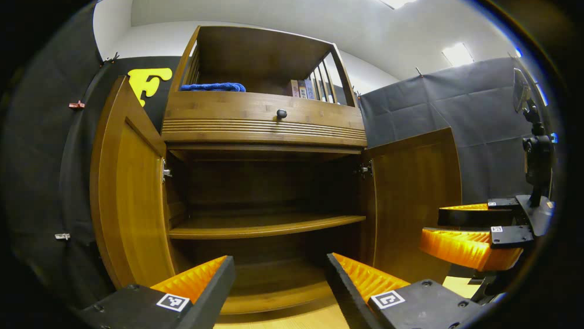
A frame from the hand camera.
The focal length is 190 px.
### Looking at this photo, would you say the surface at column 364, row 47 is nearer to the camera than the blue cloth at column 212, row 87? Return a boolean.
False

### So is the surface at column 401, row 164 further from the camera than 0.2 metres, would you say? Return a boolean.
True

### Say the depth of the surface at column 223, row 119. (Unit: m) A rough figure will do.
Looks like 0.40 metres.

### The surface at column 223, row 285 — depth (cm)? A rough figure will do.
About 10 centimetres.

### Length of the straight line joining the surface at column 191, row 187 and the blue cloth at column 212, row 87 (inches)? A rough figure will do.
Around 18 inches.

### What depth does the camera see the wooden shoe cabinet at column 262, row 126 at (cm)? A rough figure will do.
Approximately 43 centimetres.

